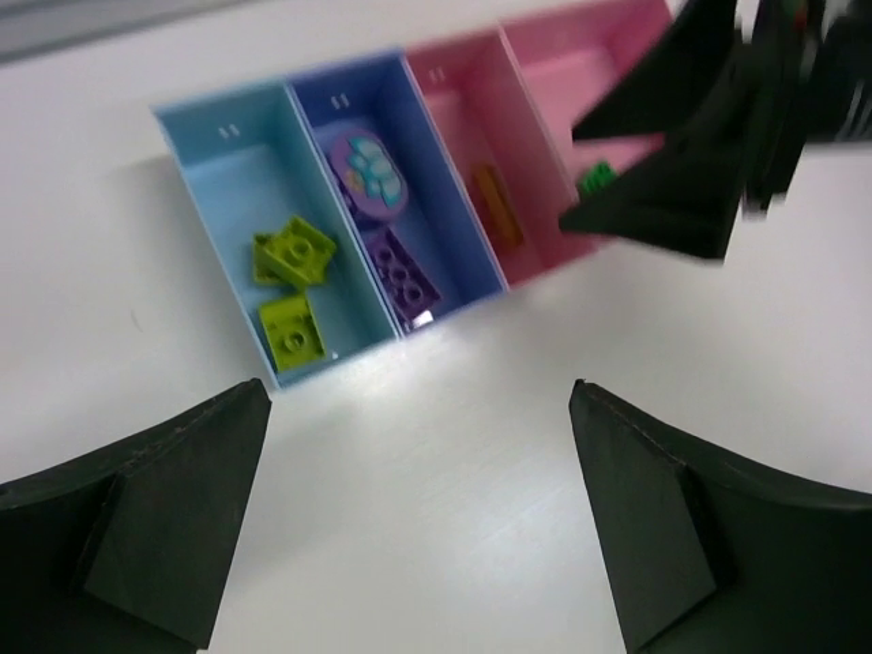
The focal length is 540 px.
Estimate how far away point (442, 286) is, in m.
0.39
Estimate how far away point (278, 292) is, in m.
0.36
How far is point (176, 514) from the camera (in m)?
0.10
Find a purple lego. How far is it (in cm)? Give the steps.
Location: (413, 293)
Edges: (370, 241), (424, 311)
Span in pixels = √((424 - 370)² + (311 - 241)²) = 88 px
True span ≈ 6.1 cm
Distance = focal length × true span / span in pixels = 540 × 6.1 / 88 = 37.4 cm
